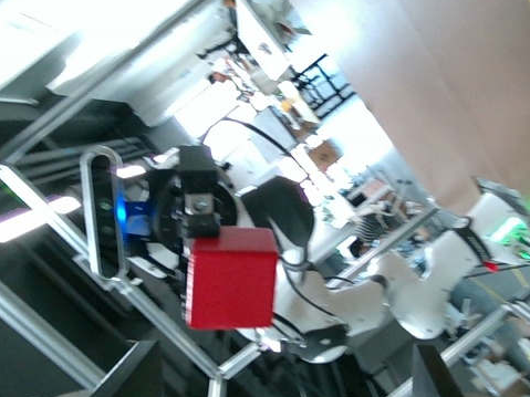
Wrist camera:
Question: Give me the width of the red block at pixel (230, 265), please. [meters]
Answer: approximately 0.047 meters

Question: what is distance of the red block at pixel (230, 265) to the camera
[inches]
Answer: approximately 9.1 inches

